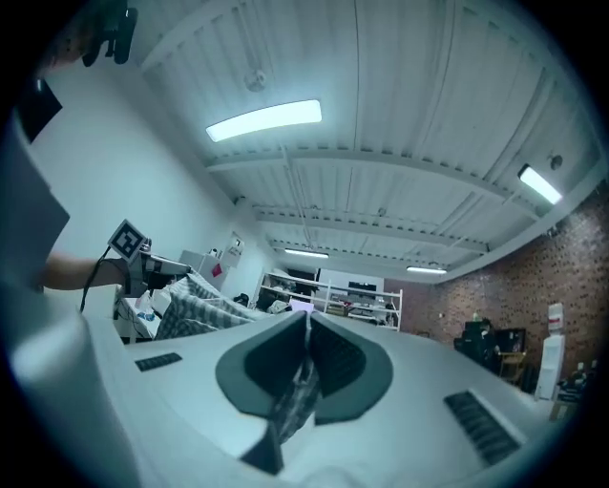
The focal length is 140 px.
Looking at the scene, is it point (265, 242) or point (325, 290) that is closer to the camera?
point (265, 242)

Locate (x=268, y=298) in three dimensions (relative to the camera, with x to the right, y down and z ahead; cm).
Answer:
(-94.6, 143.6, 358.0)

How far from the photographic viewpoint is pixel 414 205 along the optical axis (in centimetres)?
182.8

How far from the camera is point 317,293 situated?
506.3cm

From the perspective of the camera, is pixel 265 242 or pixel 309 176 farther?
pixel 265 242

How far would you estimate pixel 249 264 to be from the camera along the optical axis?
3.205m

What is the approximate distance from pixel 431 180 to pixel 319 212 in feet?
6.138

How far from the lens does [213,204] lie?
83.87 inches

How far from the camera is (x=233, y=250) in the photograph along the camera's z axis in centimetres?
250.3

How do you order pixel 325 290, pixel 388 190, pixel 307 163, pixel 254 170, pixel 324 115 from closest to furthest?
1. pixel 324 115
2. pixel 307 163
3. pixel 388 190
4. pixel 254 170
5. pixel 325 290

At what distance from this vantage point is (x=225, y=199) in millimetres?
2377

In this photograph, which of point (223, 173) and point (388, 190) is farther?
point (223, 173)

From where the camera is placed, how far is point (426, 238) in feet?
7.455

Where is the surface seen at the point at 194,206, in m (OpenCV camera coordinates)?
(-1.642, -0.551, 1.793)

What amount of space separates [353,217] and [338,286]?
2008mm

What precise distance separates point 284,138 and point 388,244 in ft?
9.910

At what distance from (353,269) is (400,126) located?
3.833m

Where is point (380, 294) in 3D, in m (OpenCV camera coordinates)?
(2.000, 1.343, 3.389)

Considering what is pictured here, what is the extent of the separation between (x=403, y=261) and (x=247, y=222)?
420.8 cm

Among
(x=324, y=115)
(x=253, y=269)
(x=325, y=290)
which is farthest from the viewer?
(x=325, y=290)

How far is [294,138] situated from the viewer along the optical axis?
141.4cm

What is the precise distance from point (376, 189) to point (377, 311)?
134.43 inches

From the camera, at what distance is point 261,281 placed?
152.98 inches
